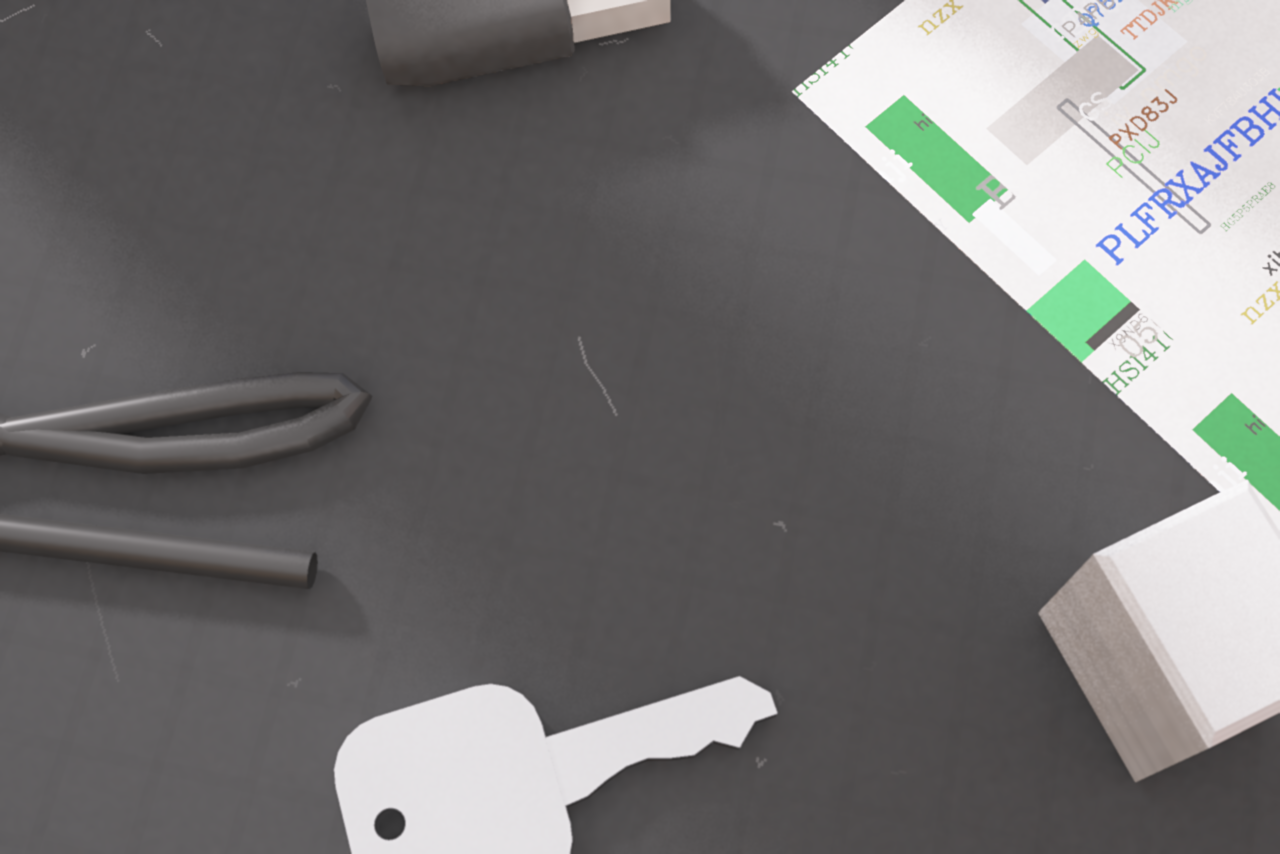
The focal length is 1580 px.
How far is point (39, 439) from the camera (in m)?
0.212
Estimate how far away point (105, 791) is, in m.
0.201
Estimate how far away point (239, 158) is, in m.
0.231
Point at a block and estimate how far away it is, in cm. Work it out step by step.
Position in the image: (1178, 630)
Opposite edges: (1139, 532), (1238, 731)
Apparent size = √((1238 - 1139)² + (731 - 532)²) = 222 px
True size ≈ 2.4 cm
Distance = focal length × true size / apparent size = 1580 × 2.4 / 222 = 17.1 cm
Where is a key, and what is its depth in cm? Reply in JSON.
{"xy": [508, 766], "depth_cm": 19.7}
